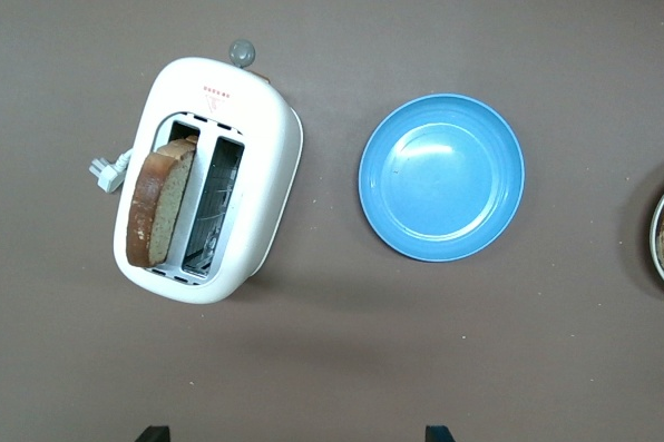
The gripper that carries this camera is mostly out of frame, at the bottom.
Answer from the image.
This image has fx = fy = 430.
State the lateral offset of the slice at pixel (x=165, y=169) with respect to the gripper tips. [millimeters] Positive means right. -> -114
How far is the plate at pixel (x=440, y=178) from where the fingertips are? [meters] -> 0.437
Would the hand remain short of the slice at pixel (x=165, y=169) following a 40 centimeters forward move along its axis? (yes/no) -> No
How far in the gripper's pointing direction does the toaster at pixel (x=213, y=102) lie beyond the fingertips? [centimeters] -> 22.6
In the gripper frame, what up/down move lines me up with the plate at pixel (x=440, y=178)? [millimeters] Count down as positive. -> -145
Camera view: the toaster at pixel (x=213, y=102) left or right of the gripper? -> left
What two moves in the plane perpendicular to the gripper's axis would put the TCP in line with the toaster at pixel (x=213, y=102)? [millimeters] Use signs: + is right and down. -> [-88, -190]
